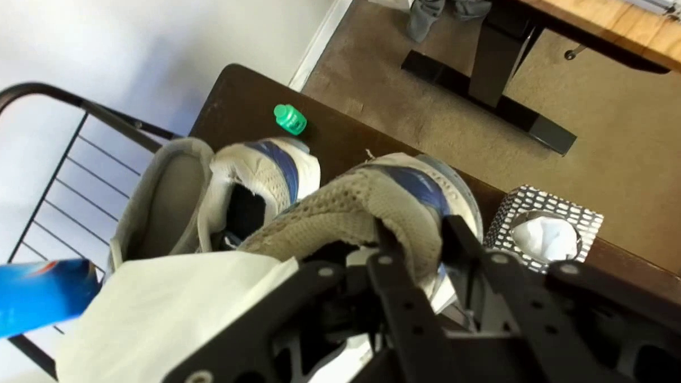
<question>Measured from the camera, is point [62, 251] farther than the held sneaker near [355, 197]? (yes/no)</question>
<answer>yes</answer>
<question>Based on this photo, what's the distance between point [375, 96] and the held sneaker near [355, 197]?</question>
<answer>1.515 m</answer>
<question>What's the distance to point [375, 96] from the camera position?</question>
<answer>1.618 m</answer>
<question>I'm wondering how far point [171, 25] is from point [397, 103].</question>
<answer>0.866 m</answer>
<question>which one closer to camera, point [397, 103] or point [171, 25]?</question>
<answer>point [171, 25]</answer>
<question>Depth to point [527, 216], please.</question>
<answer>0.562 m</answer>
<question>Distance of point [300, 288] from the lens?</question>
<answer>0.112 m</answer>
